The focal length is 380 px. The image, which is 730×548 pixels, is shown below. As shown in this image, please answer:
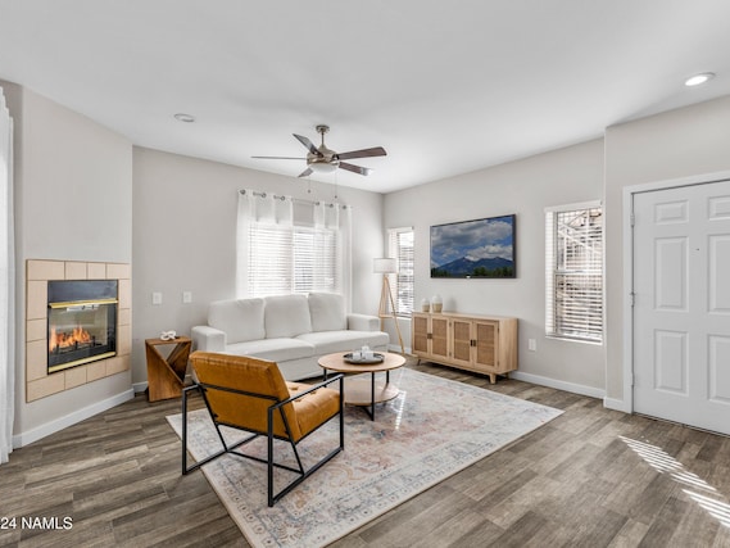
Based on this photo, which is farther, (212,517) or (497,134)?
(497,134)

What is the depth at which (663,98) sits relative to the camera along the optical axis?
3.03 meters

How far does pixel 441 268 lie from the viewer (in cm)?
570

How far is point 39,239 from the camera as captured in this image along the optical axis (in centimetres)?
324

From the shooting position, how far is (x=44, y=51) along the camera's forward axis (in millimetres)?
2602

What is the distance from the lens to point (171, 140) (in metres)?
4.20

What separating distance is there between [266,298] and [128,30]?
3.33 metres

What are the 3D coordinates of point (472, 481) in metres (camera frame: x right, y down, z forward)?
(0.69, 1.32, 2.41)

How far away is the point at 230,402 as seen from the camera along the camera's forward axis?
245 cm

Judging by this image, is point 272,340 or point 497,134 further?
point 272,340

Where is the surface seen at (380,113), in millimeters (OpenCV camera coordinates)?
(145, -1439, 3439)

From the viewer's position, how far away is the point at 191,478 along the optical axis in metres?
2.52

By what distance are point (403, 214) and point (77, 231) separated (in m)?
4.33

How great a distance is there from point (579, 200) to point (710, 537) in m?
3.21

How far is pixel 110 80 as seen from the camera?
2.95 metres

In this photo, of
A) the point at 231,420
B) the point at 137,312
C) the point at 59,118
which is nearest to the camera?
the point at 231,420

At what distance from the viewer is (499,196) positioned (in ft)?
16.3

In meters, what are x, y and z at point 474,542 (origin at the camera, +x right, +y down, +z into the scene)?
(0.54, 1.33, 1.88)

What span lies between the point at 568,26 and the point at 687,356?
9.41 ft

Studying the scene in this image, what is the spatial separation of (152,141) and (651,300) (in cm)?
526

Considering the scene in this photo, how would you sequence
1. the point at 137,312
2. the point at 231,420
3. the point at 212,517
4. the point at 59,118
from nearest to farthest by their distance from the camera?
1. the point at 212,517
2. the point at 231,420
3. the point at 59,118
4. the point at 137,312

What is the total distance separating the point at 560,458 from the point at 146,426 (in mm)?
3350

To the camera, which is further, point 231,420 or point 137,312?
point 137,312
